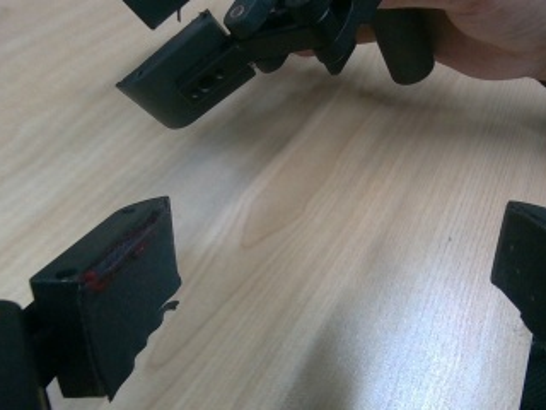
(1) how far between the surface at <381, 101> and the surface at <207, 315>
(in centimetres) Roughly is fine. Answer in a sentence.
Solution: The distance separating the surface at <381, 101> and the surface at <207, 315> is roughly 17 cm.
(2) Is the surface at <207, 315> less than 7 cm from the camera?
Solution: Nope.
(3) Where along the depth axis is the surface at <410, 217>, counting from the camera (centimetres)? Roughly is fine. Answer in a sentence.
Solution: From where the picture was taken, the surface at <410, 217> is about 18 cm away.
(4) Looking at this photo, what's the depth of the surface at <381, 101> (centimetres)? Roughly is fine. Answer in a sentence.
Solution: Looking through the camera, the surface at <381, 101> is about 23 cm away.
